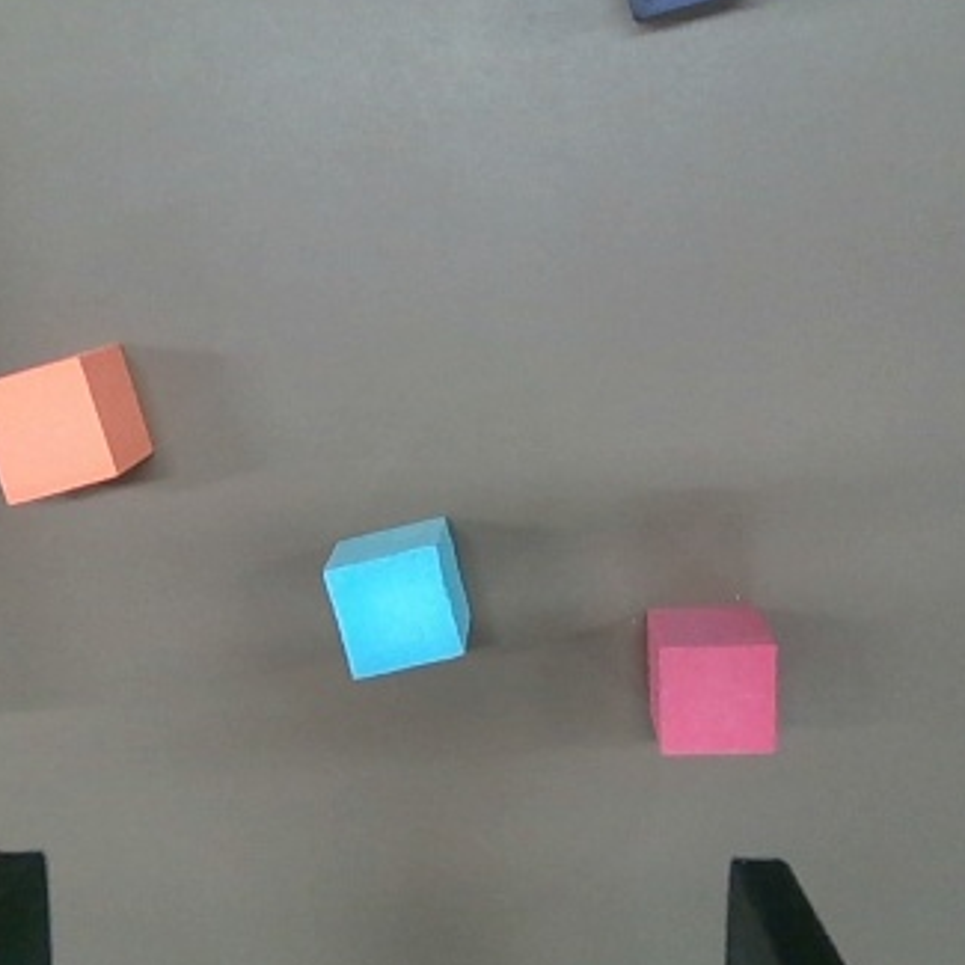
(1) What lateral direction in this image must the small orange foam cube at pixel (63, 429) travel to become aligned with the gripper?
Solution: right
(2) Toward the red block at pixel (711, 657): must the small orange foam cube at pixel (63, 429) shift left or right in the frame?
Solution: right
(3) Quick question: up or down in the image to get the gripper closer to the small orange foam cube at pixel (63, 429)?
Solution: up
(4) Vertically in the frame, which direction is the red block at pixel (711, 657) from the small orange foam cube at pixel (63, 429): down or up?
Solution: down
